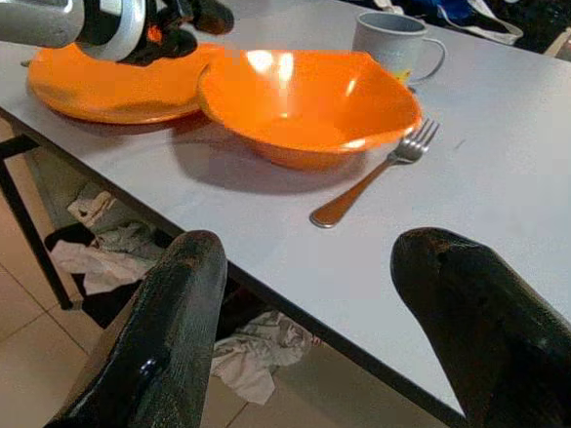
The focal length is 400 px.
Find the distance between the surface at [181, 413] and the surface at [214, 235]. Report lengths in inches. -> The Euclidean distance from the surface at [181, 413] to the surface at [214, 235] measures 1.7 inches.
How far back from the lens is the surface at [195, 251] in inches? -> From where the picture was taken, the surface at [195, 251] is about 3.4 inches away.
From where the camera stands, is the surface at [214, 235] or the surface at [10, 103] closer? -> Measured from the camera, the closer of the surface at [214, 235] and the surface at [10, 103] is the surface at [214, 235].
